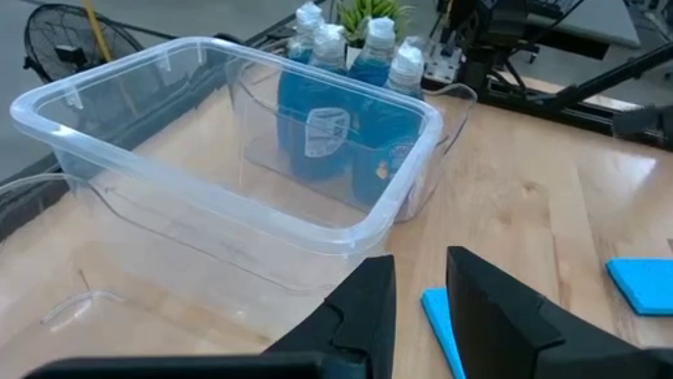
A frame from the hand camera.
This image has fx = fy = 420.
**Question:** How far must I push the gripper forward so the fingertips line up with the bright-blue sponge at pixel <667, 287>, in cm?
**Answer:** ~26.1 cm.

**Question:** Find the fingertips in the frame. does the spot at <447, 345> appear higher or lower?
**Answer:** Lower.

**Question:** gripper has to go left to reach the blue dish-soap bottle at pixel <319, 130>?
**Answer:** Yes.

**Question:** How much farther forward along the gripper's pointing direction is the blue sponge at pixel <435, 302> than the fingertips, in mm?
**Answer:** ~209 mm.

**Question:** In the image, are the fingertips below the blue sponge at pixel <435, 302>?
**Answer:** No.

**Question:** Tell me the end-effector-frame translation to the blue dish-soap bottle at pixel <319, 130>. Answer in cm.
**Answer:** 6.9 cm to the left, 3.6 cm down, 32.4 cm forward.

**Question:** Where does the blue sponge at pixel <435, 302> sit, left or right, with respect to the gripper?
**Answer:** Right.

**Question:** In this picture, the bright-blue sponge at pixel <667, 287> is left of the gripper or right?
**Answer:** Right.

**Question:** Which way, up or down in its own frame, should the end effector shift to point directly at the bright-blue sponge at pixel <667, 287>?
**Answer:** Down.

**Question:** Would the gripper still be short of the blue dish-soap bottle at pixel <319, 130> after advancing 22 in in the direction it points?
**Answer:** No.

